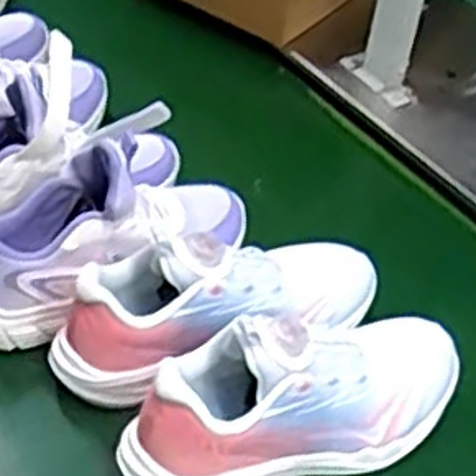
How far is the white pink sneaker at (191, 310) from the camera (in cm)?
73.5
